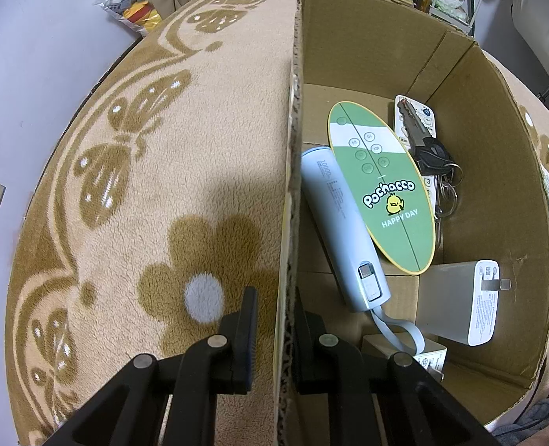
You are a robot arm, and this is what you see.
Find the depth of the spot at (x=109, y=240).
~17.9 centimeters
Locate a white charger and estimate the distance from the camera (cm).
(x=458, y=302), 11.0 centimeters
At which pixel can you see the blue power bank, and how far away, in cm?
(x=336, y=227), 14.3 centimeters
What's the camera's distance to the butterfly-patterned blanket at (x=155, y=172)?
~19.2 centimeters
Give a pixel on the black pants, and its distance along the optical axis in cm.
This photo doesn't show any black pants.
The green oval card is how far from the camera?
~14.5 centimeters
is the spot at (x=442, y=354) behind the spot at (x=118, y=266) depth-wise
No
